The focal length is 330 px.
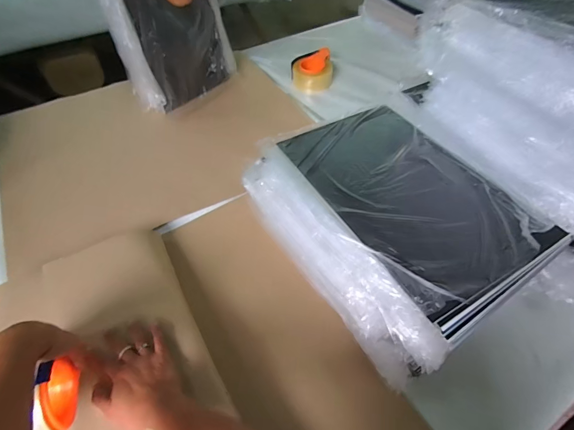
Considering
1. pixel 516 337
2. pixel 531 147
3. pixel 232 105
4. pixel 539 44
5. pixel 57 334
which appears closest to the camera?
pixel 57 334

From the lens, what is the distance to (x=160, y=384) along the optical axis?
437 mm

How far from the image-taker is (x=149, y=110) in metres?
0.95

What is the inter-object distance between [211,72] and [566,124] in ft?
2.75

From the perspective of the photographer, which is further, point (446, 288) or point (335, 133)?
point (335, 133)

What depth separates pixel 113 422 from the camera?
0.41 m

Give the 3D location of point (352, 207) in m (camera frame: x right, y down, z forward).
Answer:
(0.098, -0.012, 0.499)

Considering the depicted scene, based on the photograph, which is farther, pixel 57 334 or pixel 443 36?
pixel 443 36

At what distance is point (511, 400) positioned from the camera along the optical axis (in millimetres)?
508

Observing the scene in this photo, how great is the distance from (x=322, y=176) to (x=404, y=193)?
0.13 metres

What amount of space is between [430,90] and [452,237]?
31.3 centimetres

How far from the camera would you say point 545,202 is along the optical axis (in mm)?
482

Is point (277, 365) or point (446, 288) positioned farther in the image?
point (277, 365)

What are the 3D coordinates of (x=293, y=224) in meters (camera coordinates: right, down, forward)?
(0.010, 0.015, 0.534)

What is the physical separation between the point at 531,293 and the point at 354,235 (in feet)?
1.17

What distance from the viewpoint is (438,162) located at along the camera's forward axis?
1.816 feet

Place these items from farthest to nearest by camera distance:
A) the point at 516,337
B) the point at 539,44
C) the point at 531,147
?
the point at 516,337 → the point at 531,147 → the point at 539,44

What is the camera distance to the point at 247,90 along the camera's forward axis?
99.5cm

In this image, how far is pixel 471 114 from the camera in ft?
1.84

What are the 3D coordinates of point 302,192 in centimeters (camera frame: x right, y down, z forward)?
(2.4, -3.6, 52.0)

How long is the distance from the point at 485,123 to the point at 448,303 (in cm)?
32.2

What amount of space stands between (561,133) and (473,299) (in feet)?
0.83

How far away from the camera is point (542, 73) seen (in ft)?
1.41
